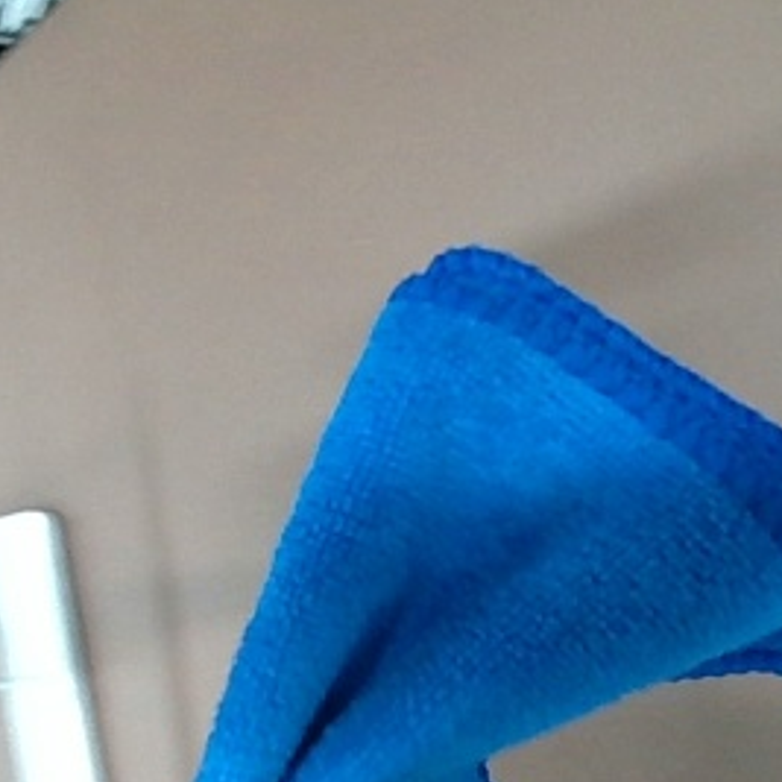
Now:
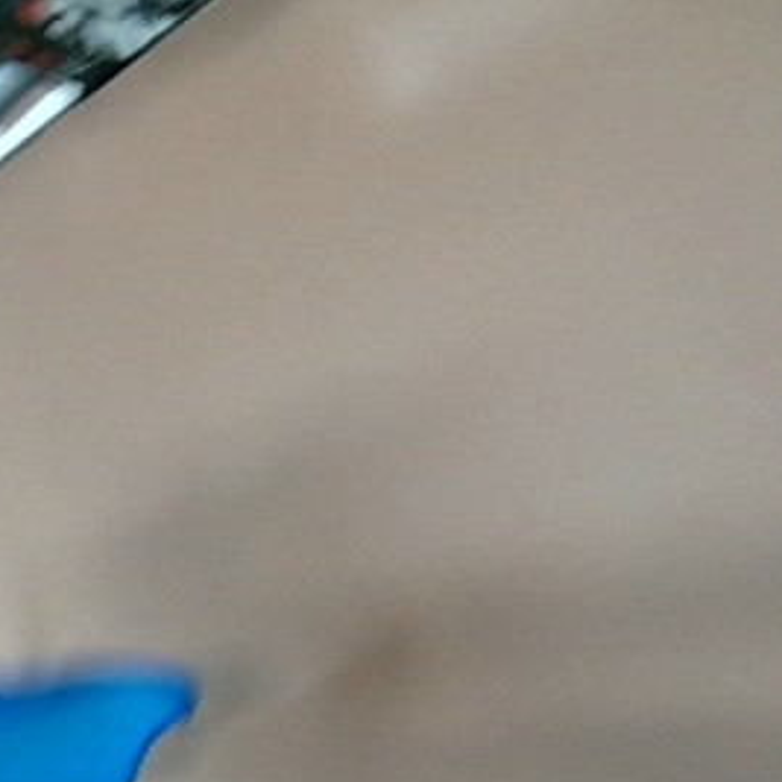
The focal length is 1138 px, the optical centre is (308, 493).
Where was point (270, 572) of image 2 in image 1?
hidden
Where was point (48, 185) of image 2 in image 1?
out of view
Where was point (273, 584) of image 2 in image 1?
hidden
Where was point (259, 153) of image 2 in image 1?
out of view
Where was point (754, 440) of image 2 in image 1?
out of view
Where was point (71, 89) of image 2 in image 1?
out of view
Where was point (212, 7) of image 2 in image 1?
out of view
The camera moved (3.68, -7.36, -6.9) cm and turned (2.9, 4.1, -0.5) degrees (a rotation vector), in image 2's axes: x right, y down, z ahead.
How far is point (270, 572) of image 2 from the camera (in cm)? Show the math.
Match in image 1: hidden, so can't triangulate
Depth: about 59.0 cm
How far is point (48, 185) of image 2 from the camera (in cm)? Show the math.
Match in image 1: out of view, so can't triangulate
Depth: about 70.8 cm
